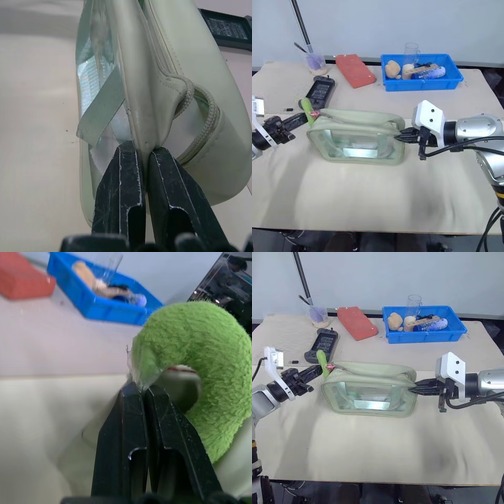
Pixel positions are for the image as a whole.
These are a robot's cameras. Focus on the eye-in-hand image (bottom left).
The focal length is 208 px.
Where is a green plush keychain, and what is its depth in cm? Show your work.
Pixel: (202, 363)
Opposite edges: (151, 315), (248, 416)
Span in pixels = sqrt((248 - 151)**2 + (416 - 315)**2) = 140 px
Real span ~ 5.8 cm
Distance = focal length * real span / span in pixels = 208 * 5.8 / 140 = 8.6 cm
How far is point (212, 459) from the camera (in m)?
0.088
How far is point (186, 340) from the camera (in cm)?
8.3
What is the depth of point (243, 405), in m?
0.080
